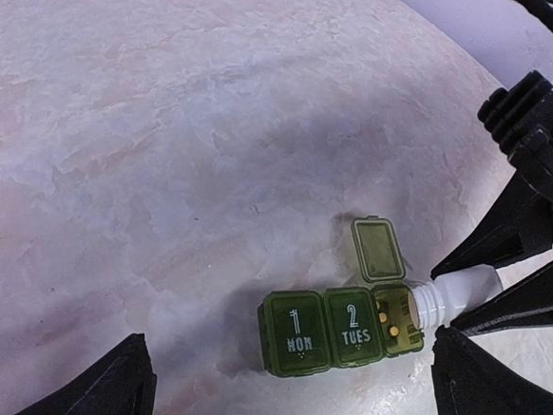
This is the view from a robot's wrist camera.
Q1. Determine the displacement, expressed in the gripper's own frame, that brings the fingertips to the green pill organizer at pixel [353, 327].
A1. Move the gripper 31 mm right, 41 mm down and 44 mm forward.

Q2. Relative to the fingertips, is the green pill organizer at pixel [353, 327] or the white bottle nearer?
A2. Should be the green pill organizer.

